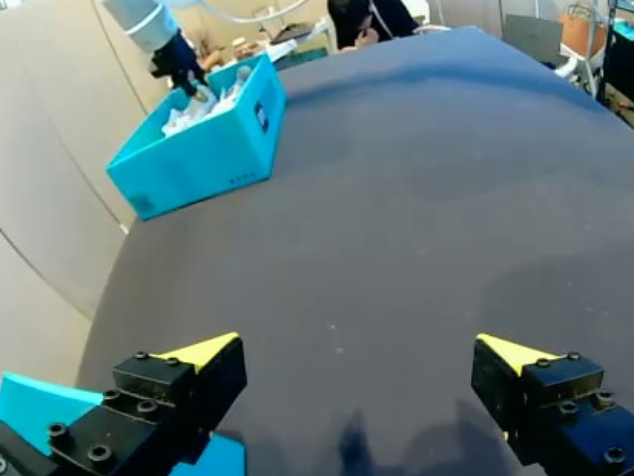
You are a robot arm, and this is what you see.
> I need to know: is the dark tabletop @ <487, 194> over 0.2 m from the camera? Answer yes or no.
Yes.
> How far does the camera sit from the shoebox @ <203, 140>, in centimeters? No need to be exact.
About 48 cm.
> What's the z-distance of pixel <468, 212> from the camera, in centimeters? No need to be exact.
About 35 cm.
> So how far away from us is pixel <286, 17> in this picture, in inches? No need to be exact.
About 81 in.
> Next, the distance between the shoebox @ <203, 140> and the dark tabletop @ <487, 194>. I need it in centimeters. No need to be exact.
About 42 cm.
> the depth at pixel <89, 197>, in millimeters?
About 1674 mm.
